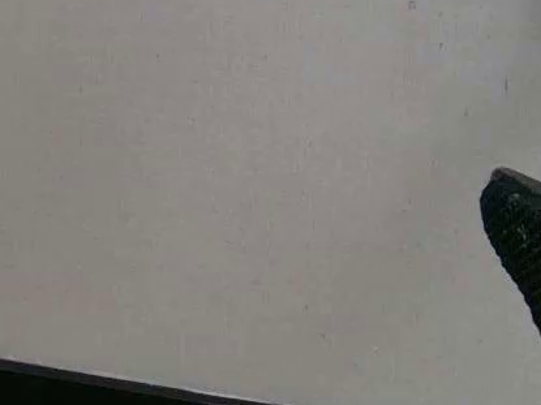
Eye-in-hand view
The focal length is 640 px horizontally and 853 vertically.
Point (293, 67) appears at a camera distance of 49 centimetres.
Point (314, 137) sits 51 centimetres from the camera.
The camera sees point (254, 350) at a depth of 57 centimetres.
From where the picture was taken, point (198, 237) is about 53 centimetres away.
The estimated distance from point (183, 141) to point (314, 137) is 10 centimetres.
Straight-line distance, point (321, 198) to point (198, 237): 10 centimetres.
